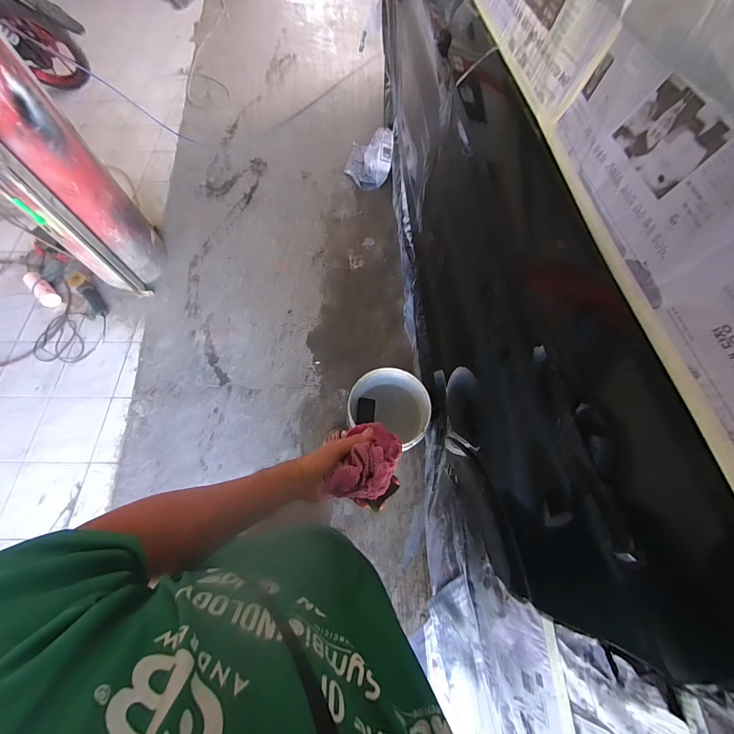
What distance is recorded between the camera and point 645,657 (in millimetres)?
340

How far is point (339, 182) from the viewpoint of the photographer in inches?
87.70

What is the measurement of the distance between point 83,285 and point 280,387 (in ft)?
4.47

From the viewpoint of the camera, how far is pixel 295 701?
178mm

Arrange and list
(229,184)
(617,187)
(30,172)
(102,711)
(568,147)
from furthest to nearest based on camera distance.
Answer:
(229,184) → (30,172) → (568,147) → (617,187) → (102,711)

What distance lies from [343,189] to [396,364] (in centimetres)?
136.3

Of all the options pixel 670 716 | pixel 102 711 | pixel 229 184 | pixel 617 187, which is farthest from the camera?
pixel 229 184

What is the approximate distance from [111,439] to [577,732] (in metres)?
1.85

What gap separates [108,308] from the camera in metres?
1.86

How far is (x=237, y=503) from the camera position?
404 mm

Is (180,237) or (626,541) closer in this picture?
(626,541)

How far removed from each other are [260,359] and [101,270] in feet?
3.24

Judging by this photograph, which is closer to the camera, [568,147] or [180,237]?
[568,147]

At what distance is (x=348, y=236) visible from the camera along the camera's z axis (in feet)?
6.74

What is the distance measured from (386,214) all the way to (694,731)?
7.480 ft

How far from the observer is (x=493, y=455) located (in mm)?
737

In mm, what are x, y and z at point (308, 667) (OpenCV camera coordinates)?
(-36, 187, 202)

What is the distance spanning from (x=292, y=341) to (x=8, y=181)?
1199 millimetres

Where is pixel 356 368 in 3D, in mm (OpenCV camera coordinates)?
(-51, 8, 1617)

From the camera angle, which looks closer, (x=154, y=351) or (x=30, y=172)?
(x=30, y=172)

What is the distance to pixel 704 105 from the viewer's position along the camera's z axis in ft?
1.17

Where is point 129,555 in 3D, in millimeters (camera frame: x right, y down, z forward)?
(-182, 144, 248)

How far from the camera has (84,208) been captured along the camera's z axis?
142.9cm
